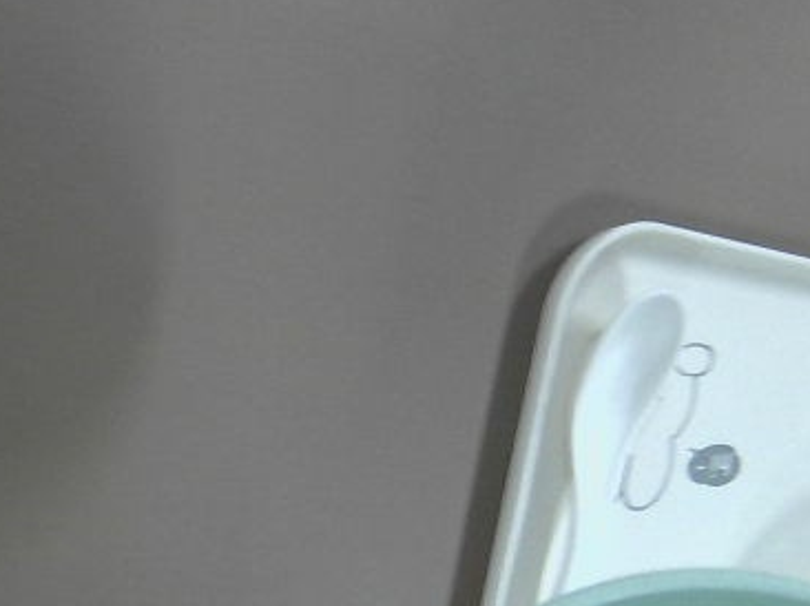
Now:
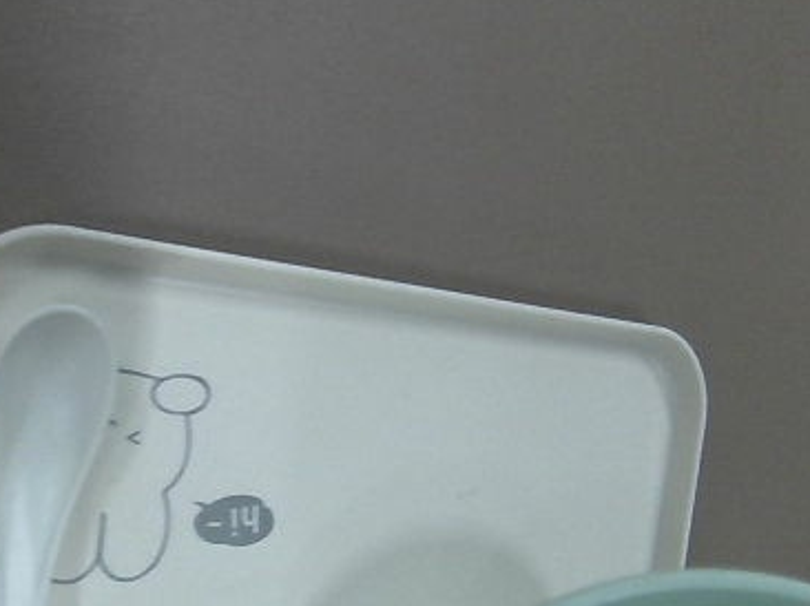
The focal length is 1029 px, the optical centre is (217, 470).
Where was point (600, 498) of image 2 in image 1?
out of view
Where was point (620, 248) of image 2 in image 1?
out of view
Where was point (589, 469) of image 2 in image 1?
out of view
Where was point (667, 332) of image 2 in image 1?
out of view
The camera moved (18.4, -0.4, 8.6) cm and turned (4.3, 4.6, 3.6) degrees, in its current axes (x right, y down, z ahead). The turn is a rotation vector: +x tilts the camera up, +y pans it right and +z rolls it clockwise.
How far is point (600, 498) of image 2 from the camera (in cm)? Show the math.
Same point in image 1: out of view, so can't triangulate
Depth by eye ≈ 40.1 cm
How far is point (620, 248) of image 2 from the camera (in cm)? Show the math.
Same point in image 1: out of view, so can't triangulate
Depth by eye ≈ 39.0 cm
